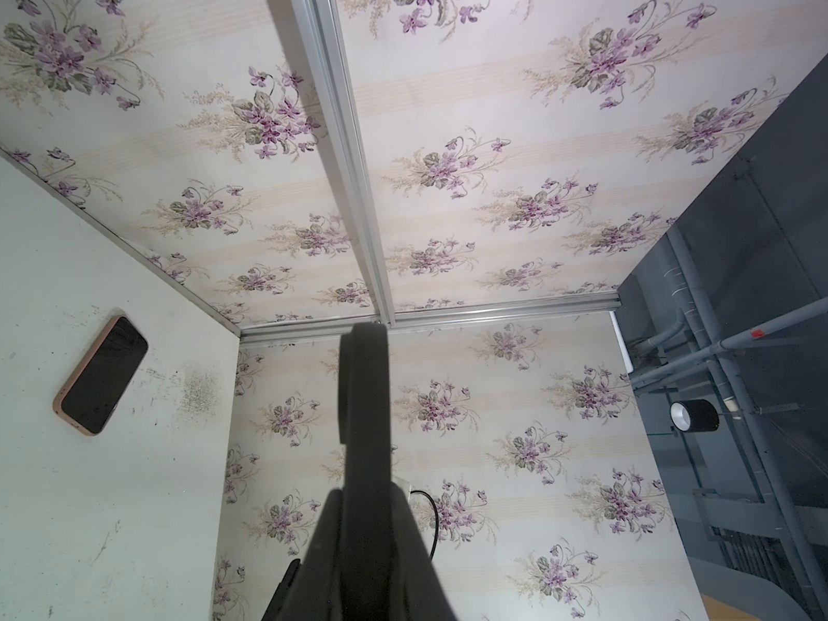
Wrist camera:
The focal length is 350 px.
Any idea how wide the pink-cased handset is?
7.2 cm
